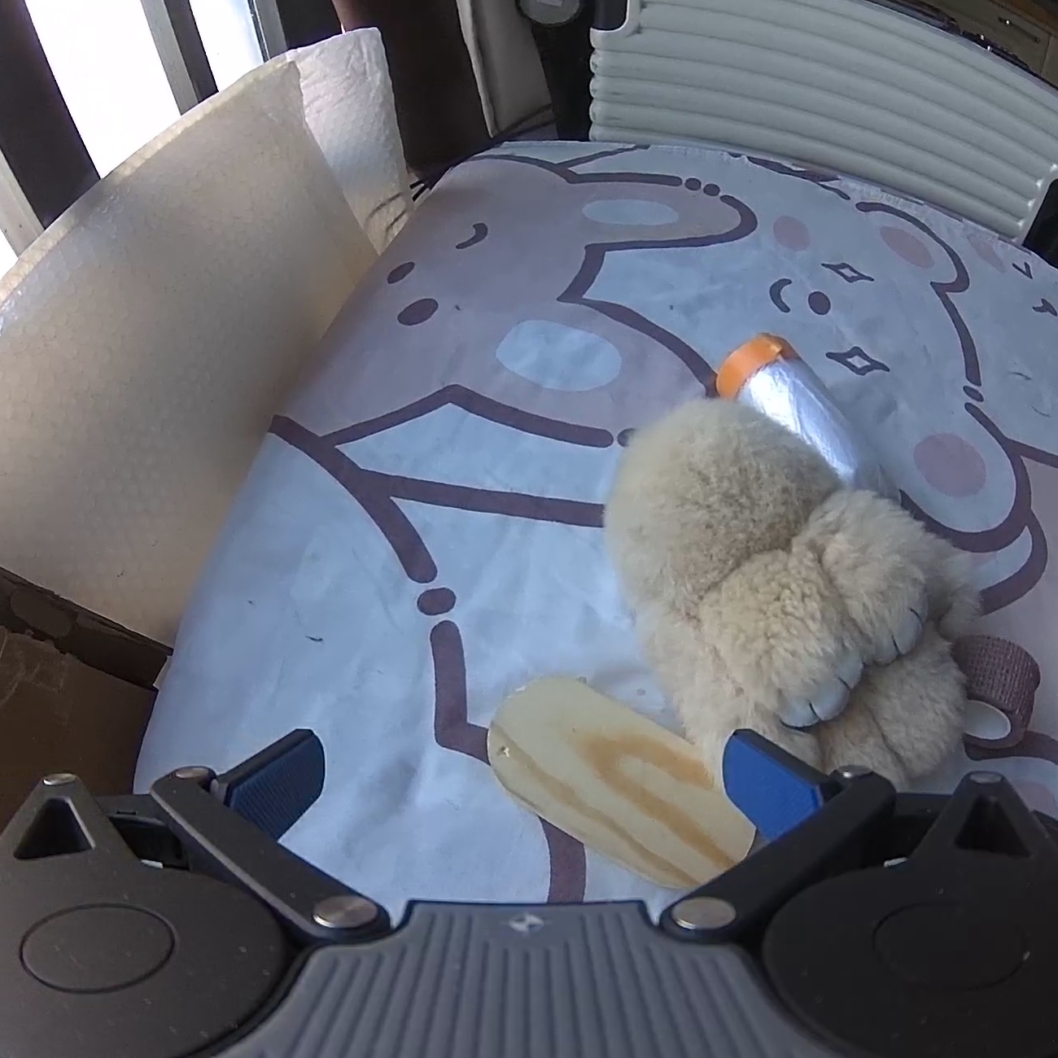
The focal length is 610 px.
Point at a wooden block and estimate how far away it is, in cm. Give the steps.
Pixel: (591, 766)
Endpoints: (586, 845), (656, 723)
Span in the image = sqrt((656 - 586)**2 + (845 - 723)**2) = 141 px
Actual span ~ 4.4 cm
Distance from the camera = focal length * actual span / span in the image = 610 * 4.4 / 141 = 19.0 cm
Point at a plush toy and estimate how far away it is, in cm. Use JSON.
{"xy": [799, 611], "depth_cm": 15.3}
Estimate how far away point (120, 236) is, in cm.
21.3
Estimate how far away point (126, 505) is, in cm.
24.8
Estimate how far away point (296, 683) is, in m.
0.231
